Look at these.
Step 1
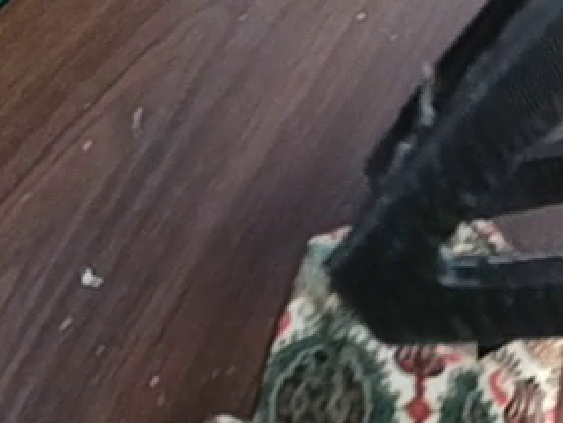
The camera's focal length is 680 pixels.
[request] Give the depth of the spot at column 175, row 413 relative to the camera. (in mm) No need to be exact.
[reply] 173 mm.
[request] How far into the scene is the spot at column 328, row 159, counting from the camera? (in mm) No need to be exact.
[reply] 225 mm.
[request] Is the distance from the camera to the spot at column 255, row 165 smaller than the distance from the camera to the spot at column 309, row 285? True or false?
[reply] False.
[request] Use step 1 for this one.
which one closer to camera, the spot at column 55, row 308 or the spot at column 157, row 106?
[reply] The spot at column 55, row 308.
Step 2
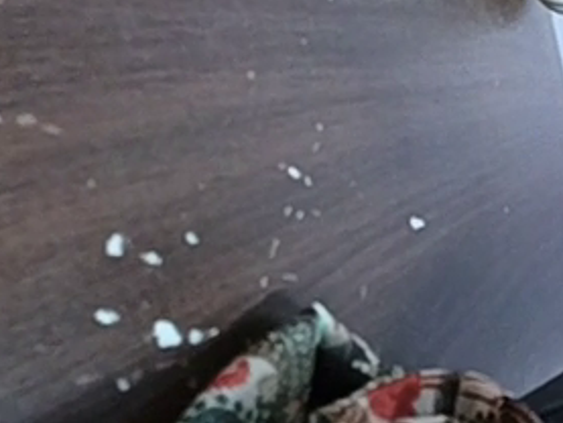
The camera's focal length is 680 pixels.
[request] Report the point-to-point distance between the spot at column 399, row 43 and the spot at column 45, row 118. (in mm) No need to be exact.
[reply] 133 mm.
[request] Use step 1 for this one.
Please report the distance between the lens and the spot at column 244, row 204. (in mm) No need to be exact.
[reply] 214 mm.
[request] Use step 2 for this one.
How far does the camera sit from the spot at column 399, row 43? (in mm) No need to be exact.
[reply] 197 mm.
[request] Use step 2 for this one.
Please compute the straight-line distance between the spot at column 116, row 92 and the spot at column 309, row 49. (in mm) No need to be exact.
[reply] 63 mm.
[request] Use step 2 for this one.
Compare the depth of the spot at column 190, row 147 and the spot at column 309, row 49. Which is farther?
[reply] The spot at column 309, row 49.
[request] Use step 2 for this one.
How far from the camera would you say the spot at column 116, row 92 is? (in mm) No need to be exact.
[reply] 99 mm.
